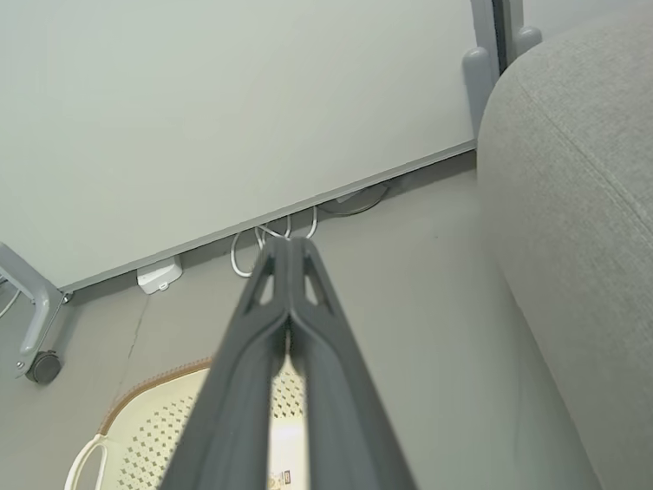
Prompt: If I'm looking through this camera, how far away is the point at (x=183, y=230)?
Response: Around 82.2 centimetres

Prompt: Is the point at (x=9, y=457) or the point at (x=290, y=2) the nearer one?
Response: The point at (x=290, y=2)

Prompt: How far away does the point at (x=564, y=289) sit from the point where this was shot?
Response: Around 31.1 centimetres

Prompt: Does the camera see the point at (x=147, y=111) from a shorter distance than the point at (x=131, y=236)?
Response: Yes

